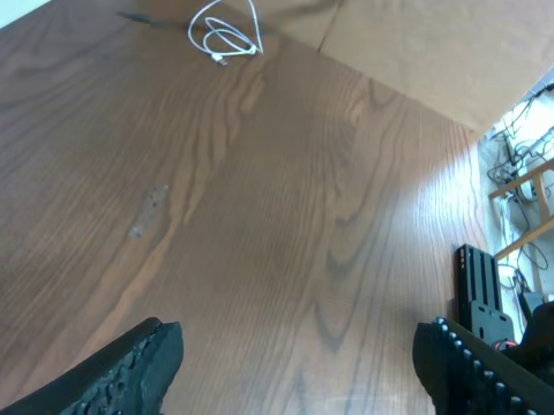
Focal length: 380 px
- Is distance camera to the cardboard panel seen at (449, 46) smaller than 90 cm?
- yes
- Which of the spot at (172, 76) and the spot at (429, 37) is the camera farther from? Use a full sentence.
- Of the spot at (172, 76) and the spot at (429, 37), the more distant from the viewpoint is the spot at (429, 37).
- Can you tell if the spot at (435, 367) is closer to the camera than the spot at (126, 324)?
- yes
- How far from the camera would you say the spot at (553, 102) is? Use a full sentence.
- From the viewpoint of this photo, the spot at (553, 102) is 303.0 cm away.
- Do you think the spot at (438, 209) or the spot at (357, 262) is closer to the camera? Use a full sentence.
- Of the spot at (438, 209) and the spot at (357, 262), nearest the camera position is the spot at (357, 262).
- How much is the distance from the cardboard panel seen at (449, 46) to the spot at (172, 76)? Use a full sentence.
- The vector from the cardboard panel seen at (449, 46) to the spot at (172, 76) has a length of 50.8 cm.
